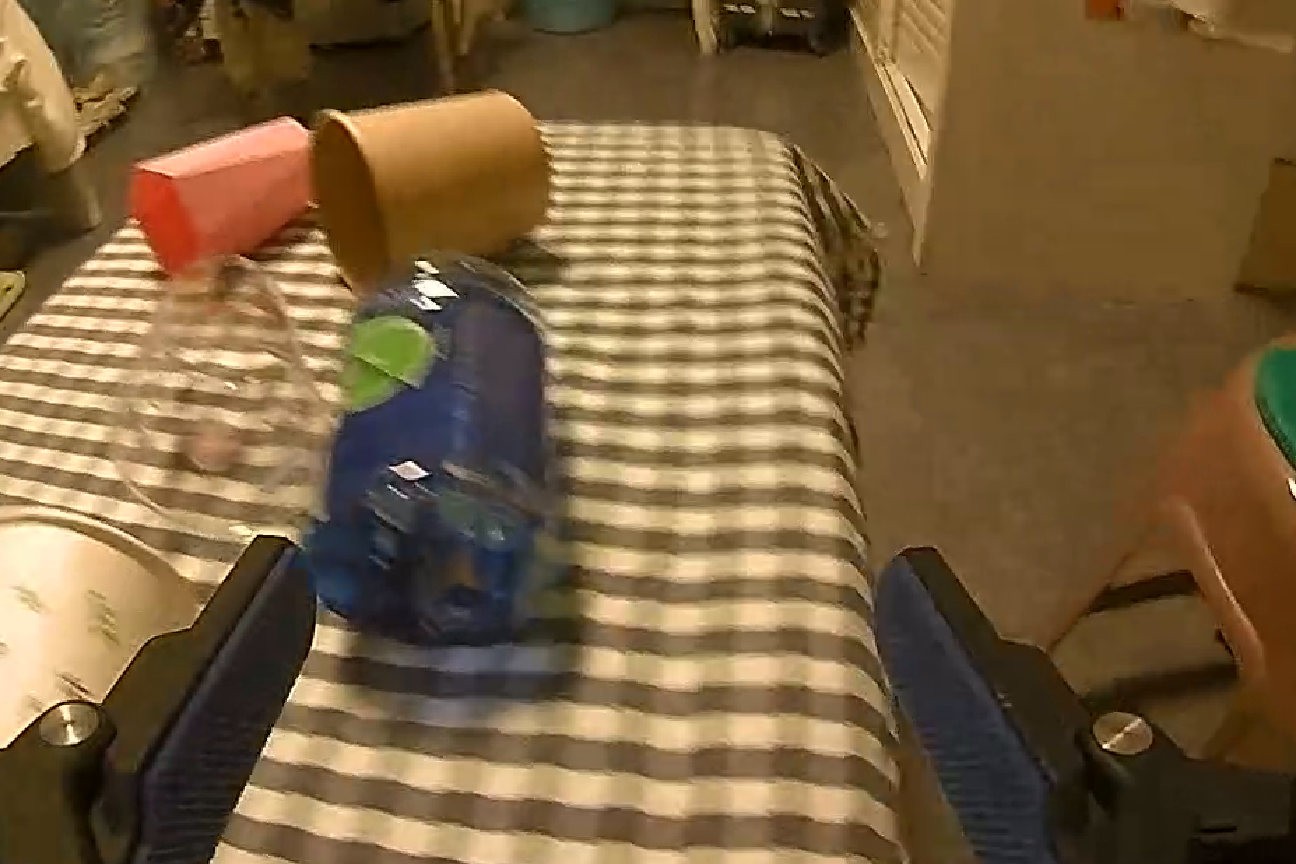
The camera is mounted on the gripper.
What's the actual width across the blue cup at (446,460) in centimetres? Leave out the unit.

6.1

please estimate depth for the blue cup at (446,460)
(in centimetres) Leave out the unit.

20.6

